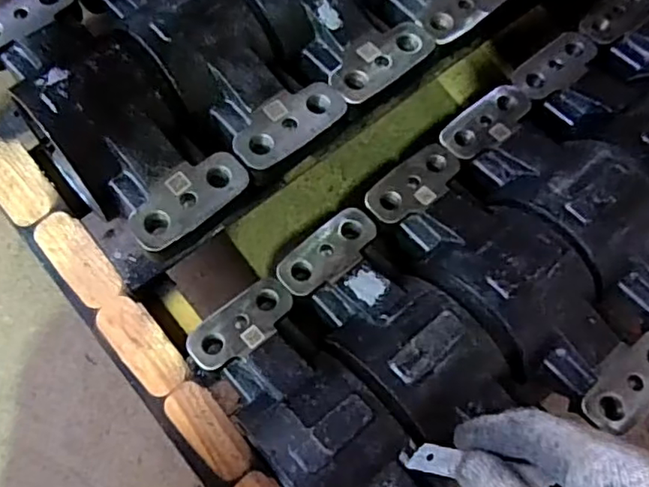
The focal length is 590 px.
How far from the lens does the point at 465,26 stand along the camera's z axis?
0.440m

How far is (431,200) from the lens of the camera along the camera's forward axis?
0.461 meters

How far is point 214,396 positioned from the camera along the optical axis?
0.450 meters

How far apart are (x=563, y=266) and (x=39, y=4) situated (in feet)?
1.377

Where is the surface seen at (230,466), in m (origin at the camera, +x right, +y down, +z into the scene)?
(-0.073, 0.168, 0.442)

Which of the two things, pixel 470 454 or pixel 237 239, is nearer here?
pixel 470 454

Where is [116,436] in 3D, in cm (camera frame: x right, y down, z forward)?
(-19.7, 18.1, 53.4)

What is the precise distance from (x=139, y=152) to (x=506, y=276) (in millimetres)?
256

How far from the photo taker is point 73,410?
52.6 centimetres

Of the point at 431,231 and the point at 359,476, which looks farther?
the point at 431,231

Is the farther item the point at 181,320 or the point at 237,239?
the point at 237,239

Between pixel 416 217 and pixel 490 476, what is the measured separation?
0.636ft

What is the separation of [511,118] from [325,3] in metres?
0.181

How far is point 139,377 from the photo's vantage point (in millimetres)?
437

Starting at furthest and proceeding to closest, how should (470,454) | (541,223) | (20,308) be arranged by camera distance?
1. (20,308)
2. (541,223)
3. (470,454)

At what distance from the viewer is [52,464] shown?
20.27 inches

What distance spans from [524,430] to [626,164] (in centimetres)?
22.4

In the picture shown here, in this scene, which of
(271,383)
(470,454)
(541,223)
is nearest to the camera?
(470,454)

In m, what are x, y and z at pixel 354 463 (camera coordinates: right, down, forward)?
(0.016, 0.133, 0.365)

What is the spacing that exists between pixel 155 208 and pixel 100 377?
0.828 ft

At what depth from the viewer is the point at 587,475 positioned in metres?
0.299

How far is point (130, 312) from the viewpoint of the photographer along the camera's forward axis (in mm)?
444

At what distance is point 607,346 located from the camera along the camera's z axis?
42.5cm
